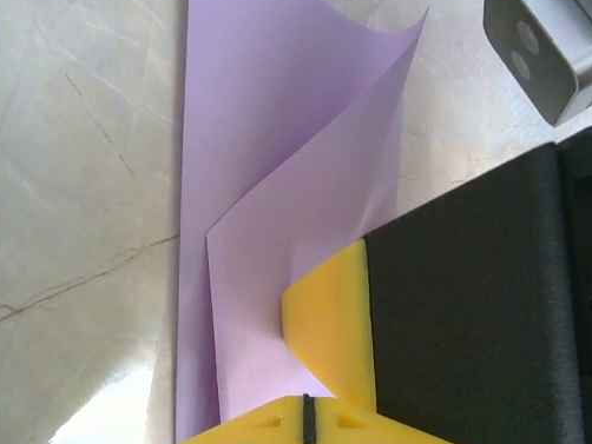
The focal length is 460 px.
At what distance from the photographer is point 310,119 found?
0.139 m

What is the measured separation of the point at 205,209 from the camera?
0.114 meters

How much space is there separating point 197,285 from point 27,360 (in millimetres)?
39

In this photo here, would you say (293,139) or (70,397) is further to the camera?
(293,139)

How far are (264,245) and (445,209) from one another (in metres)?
0.058

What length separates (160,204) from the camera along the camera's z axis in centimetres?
10.5

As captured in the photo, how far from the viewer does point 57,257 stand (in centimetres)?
8.9

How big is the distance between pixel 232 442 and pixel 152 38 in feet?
0.269

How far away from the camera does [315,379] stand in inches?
5.91

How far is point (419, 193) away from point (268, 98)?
0.090 m

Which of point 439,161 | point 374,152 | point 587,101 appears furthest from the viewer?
point 439,161

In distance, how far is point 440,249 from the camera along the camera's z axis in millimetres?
85

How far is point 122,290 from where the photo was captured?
99 mm

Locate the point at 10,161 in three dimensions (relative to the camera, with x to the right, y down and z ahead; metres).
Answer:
(-0.050, -0.011, 0.082)

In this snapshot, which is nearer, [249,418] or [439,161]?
[249,418]

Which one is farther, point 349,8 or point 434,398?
point 349,8

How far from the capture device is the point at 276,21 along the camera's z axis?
12.6 cm

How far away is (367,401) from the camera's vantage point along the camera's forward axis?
9.3 cm

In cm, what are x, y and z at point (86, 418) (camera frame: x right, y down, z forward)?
(-4.4, 4.1, 9.5)

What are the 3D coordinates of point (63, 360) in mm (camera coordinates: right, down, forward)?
(-46, 28, 91)

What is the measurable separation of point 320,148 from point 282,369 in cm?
6.8

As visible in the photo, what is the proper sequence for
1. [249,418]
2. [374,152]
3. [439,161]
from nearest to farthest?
[249,418] < [374,152] < [439,161]
